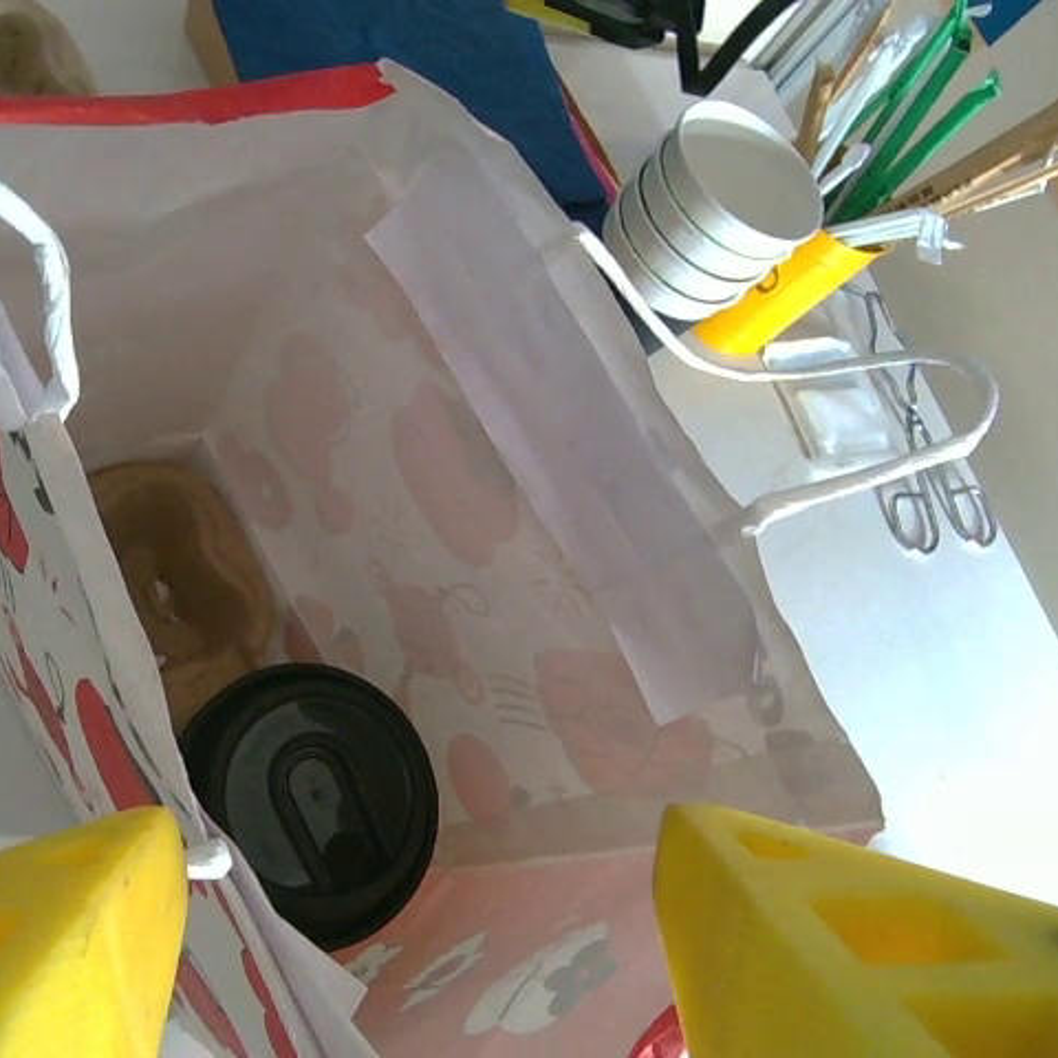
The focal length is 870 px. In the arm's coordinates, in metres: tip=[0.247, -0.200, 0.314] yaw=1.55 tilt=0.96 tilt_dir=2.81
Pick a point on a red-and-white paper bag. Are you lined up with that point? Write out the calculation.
Red-and-white paper bag: at (558, 441)
Spot straight below the gripper: (123, 917)
Error right in the picture ≈ 0.068 m
Error up in the picture ≈ 0.104 m
Picture right, in the arm's axes = (cos(yaw), sin(yaw)) = (cos(1.55), sin(1.55)) = (0.021, 1.000)
Picture up, in the arm's axes = (-sin(yaw), cos(yaw)) = (-1.000, 0.021)
Move = error right × picture right + error up × picture up = 0.068 × (0.021, 1.000) + 0.104 × (-1.000, 0.021) = (-0.103, 0.070) m
Target = tip + move = (0.247, -0.200) + (-0.103, 0.070) = (0.144, -0.130) m
Distance to move = √((-0.103)² + 0.070²) = 0.125 m
Lined up (within 0.02 m)? 0.125 ≥ 0.02, so no
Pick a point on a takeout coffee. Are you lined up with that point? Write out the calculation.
Takeout coffee: at (311, 799)
Spot straight below the gripper: (123, 917)
Error right in the picture ≈ 0.042 m
Error up in the picture ≈ 0.033 m
Picture right, in the arm's axes = (cos(yaw), sin(yaw)) = (cos(1.55), sin(1.55)) = (0.021, 1.000)
Picture up, in the arm's axes = (-sin(yaw), cos(yaw)) = (-1.000, 0.021)
Move = error right × picture right + error up × picture up = 0.042 × (0.021, 1.000) + 0.033 × (-1.000, 0.021) = (-0.032, 0.043) m
Target = tip + move = (0.247, -0.200) + (-0.032, 0.043) = (0.215, -0.157) m
Distance to move = √((-0.032)² + 0.043²) = 0.054 m
Lined up (within 0.02 m)? 0.054 ≥ 0.02, so no
